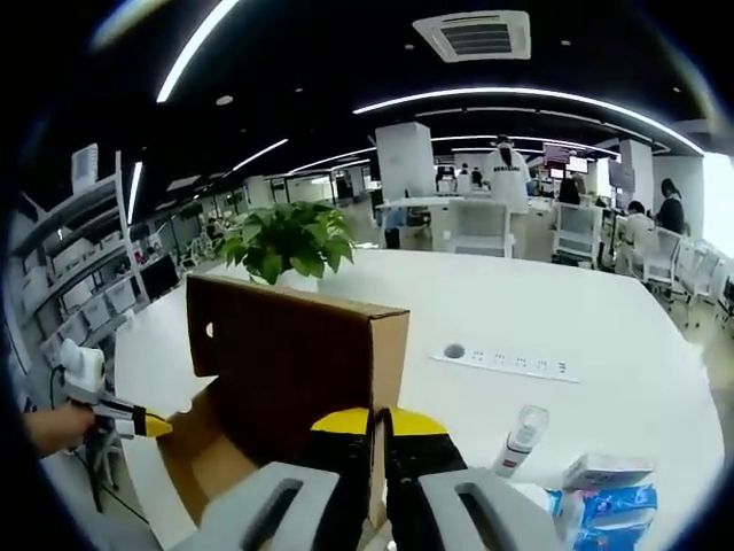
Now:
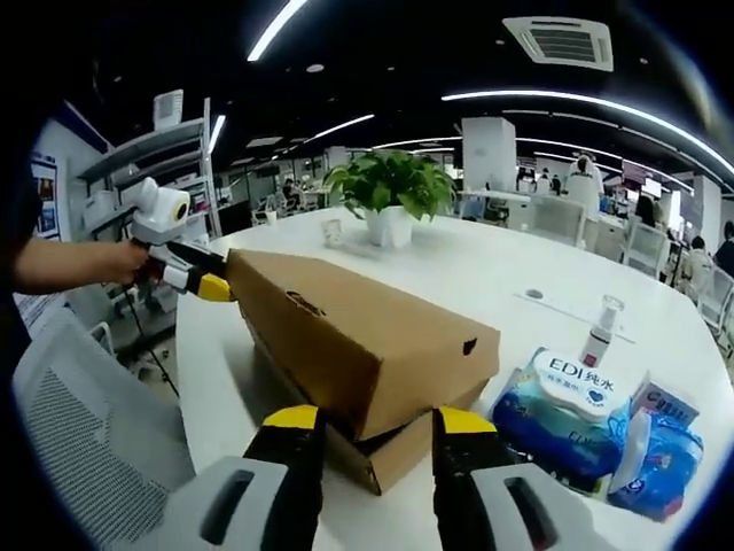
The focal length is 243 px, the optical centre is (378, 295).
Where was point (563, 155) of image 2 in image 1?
[482, 147]
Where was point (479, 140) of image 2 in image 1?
[394, 148]
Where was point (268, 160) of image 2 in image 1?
[190, 200]
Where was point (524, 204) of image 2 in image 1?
[446, 207]
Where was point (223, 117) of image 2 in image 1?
[140, 164]
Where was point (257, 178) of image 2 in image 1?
[182, 220]
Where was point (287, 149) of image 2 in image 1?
[206, 187]
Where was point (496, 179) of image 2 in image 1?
[414, 186]
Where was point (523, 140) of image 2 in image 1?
[439, 140]
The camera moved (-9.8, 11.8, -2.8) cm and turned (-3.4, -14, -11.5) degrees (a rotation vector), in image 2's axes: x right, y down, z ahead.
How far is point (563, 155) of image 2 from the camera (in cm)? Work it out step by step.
Match in image 1: (482, 147)
Lens distortion: too large to triangulate
Depth by eye: about 406.0 cm
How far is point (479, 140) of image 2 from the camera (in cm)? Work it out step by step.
Match in image 1: (394, 148)
Lens distortion: too large to triangulate
Depth by eye: about 419.0 cm
